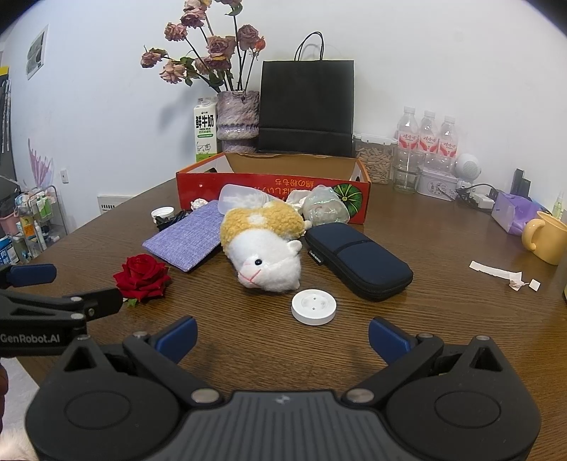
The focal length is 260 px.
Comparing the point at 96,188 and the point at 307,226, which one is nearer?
the point at 307,226

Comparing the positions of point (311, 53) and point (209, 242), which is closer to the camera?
point (209, 242)

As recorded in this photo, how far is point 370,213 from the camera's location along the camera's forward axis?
1.497ft

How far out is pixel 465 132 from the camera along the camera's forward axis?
582 millimetres

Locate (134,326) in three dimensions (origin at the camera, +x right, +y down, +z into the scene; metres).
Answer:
(-0.141, 0.066, 0.213)

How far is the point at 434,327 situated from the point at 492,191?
684 millimetres

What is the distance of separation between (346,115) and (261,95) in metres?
0.238

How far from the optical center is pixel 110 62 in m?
0.747

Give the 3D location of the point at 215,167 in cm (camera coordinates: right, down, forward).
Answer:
(-15.4, -20.0, 55.9)

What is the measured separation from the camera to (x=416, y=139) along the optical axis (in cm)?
60.8

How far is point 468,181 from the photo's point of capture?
0.604 m

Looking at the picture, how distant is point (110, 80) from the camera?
79.4 cm

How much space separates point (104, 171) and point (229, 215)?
120.1 cm

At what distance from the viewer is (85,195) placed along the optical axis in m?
1.171

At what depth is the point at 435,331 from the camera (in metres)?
0.212

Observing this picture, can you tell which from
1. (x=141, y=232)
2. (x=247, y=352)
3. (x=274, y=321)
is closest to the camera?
(x=247, y=352)

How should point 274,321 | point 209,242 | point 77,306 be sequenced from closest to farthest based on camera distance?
point 77,306 < point 274,321 < point 209,242

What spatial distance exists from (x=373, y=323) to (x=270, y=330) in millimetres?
113

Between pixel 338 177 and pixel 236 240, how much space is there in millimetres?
397

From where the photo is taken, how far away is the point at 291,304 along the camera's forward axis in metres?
0.250

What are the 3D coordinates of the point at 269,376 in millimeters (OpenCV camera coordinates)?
(-11, 88, 180)

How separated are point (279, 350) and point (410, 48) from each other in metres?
0.824
